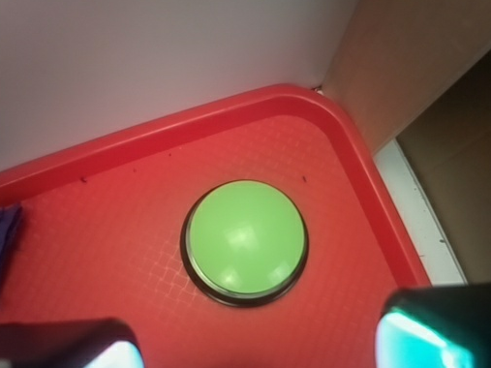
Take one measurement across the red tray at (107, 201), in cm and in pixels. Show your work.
Real span ≈ 28.8 cm
Edges: (10, 267), (422, 267)
Span in pixels = 422 - 10 = 412 px
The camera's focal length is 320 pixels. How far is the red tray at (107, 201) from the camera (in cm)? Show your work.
Distance from the camera = focal length × real span / span in pixels = 320 × 28.8 / 412 = 22.4 cm
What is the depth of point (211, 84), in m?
0.222
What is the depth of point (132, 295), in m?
0.213
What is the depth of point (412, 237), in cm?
25.5
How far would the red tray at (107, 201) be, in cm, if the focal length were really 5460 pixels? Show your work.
Distance from the camera = focal length × real span / span in pixels = 5460 × 28.8 / 412 = 381.7 cm
